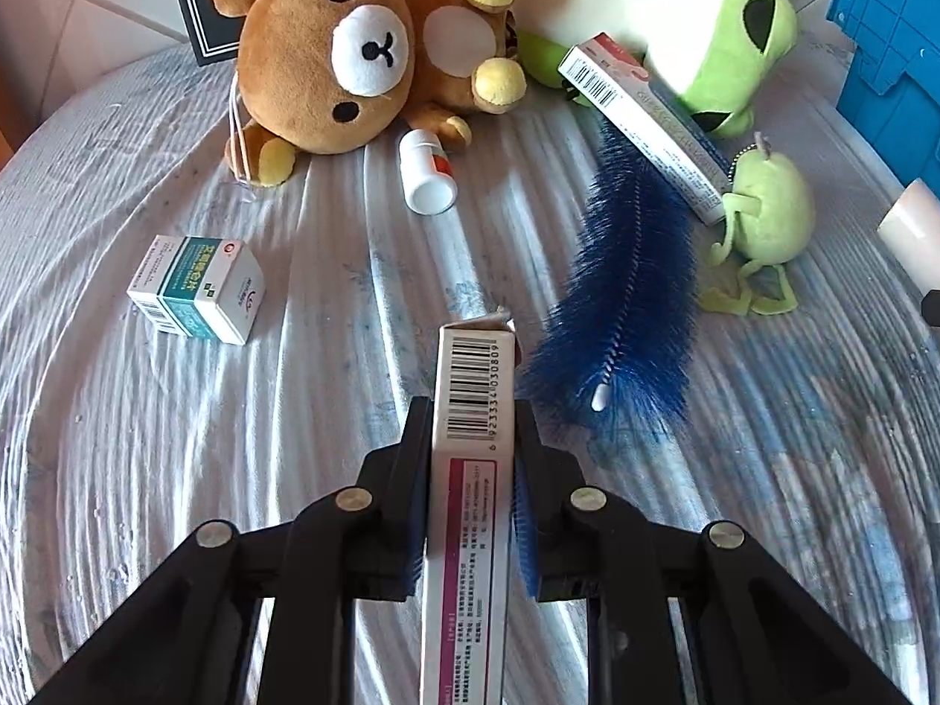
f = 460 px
<question>How wide does the hand have to open to take the white bottle at (427, 176) in cm? Roughly is fine.</question>
<answer>3</answer>
<question>If I drew a straight line from the green-and-white box at (191, 284) to the white bottle at (427, 176), how long would it be in cm? Roughly is fine.</question>
<answer>13</answer>
<question>What's farther from the viewpoint: the white bottle at (427, 176) or the green-and-white box at (191, 284)?</question>
<answer>white bottle</answer>
